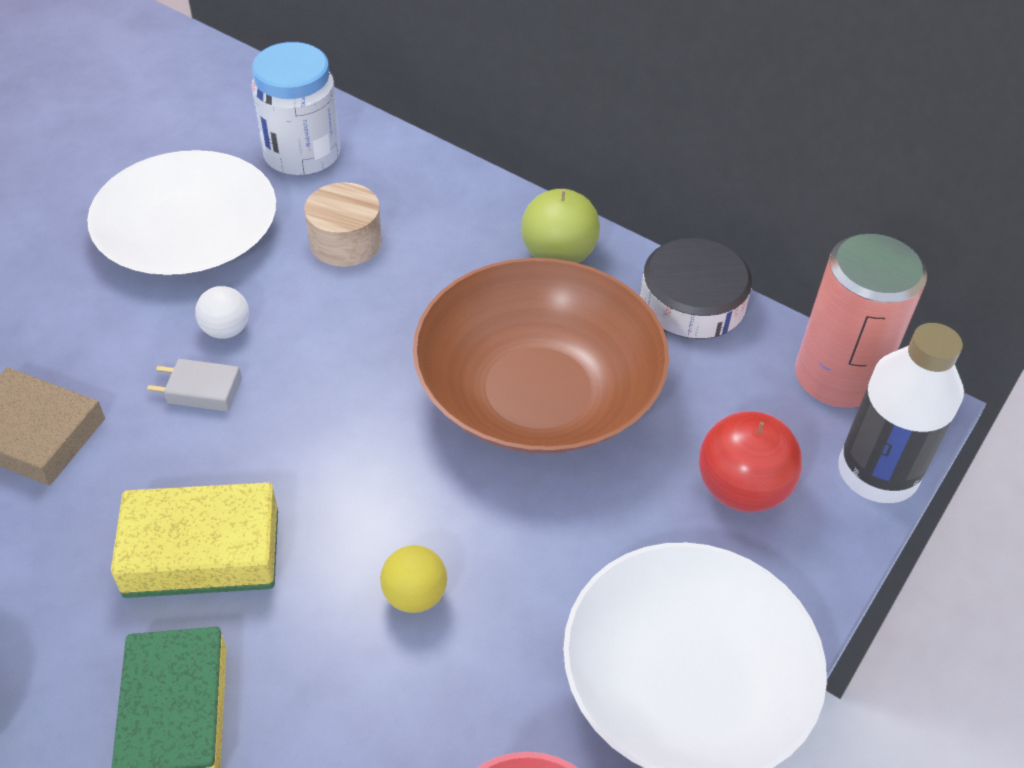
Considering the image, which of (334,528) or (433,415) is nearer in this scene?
(334,528)

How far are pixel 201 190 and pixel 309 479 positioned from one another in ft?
1.053

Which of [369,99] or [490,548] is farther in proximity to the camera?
[369,99]

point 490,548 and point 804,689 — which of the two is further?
point 490,548

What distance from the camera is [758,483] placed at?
2.529 feet

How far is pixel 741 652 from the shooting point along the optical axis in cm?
74.1

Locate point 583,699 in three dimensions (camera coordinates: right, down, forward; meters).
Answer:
(0.042, 0.186, 0.691)

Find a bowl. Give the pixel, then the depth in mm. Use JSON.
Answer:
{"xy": [540, 355], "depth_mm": 897}

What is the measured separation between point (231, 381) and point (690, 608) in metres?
0.367

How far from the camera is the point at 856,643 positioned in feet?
4.808

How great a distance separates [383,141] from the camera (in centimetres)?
106.3

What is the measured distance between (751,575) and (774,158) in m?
0.463

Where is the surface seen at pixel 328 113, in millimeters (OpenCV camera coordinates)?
(-155, -229, 994)

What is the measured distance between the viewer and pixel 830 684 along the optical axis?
156.0 cm

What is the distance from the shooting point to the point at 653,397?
0.816 m

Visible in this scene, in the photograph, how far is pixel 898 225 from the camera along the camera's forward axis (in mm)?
1031

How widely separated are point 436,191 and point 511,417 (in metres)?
0.261

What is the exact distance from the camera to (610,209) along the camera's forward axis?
1236 millimetres
